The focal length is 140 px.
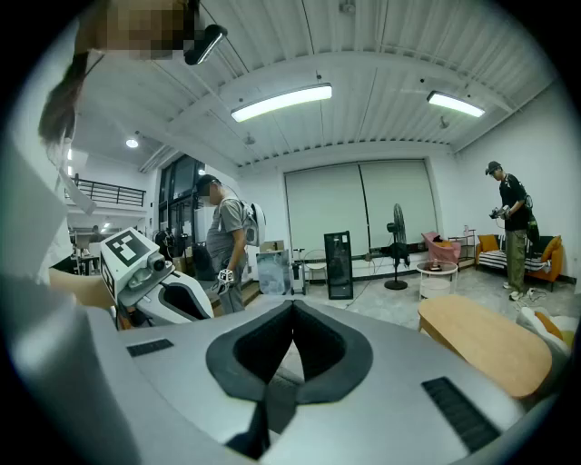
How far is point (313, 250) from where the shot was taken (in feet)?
10.24

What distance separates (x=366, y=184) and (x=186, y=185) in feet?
19.58

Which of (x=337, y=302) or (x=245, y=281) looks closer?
(x=337, y=302)

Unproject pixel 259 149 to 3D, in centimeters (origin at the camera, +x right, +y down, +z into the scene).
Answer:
(-76.2, -182.0, 265.2)

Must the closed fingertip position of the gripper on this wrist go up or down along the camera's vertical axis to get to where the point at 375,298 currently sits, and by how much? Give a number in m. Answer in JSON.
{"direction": "down", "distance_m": 0.999}

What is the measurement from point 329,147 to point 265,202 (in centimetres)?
198.4

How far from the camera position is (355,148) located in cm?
261.8

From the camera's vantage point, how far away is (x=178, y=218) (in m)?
4.26

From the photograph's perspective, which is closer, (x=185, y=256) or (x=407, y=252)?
(x=407, y=252)

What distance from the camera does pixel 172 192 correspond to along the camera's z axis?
14.648ft

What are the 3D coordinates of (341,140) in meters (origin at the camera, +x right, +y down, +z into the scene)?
(1.044, -2.013, 2.540)

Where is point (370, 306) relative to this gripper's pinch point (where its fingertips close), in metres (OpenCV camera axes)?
(1.109, 1.011, 1.545)

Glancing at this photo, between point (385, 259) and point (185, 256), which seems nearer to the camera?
point (385, 259)

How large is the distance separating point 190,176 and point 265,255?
4.56 m

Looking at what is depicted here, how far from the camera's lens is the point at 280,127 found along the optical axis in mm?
2056

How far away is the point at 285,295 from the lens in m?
2.40

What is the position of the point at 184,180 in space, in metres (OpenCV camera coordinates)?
(-4.283, -2.046, 4.282)

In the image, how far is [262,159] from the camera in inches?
121.72

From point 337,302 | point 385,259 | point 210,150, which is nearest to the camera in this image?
point 337,302

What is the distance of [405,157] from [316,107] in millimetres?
2477

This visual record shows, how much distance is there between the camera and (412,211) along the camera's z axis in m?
2.55

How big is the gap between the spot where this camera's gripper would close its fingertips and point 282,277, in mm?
2499

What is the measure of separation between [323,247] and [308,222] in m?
0.69

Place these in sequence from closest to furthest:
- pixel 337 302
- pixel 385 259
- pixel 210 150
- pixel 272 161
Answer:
pixel 337 302 → pixel 210 150 → pixel 385 259 → pixel 272 161

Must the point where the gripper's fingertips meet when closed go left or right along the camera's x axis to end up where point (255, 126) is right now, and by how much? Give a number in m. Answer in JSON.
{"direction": "left", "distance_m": 0.655}

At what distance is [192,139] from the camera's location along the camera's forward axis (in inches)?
70.16

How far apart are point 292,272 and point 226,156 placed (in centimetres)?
290.1
